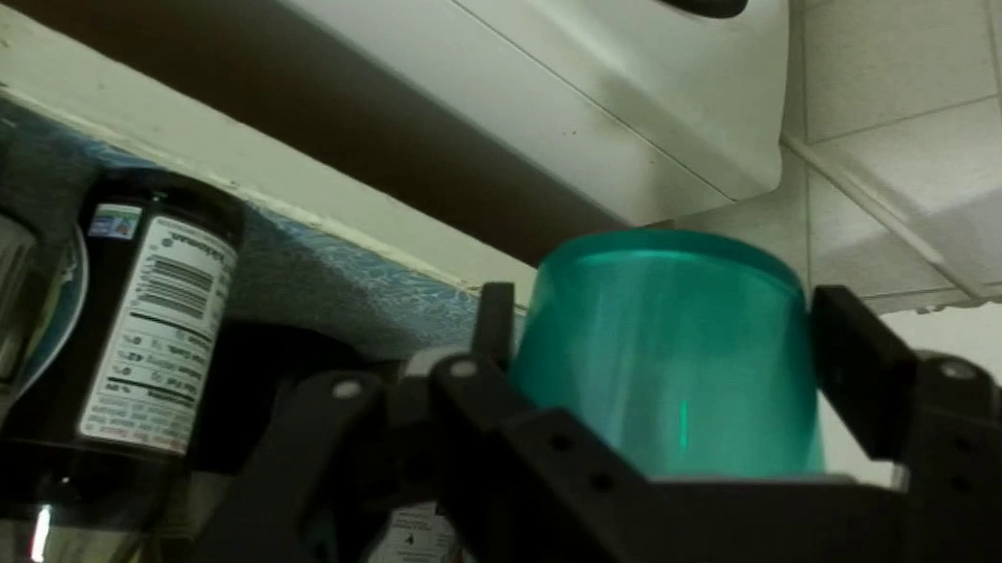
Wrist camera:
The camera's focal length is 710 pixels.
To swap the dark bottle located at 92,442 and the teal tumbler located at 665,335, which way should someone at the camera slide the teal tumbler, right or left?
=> left
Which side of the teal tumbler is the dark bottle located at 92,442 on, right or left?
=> left
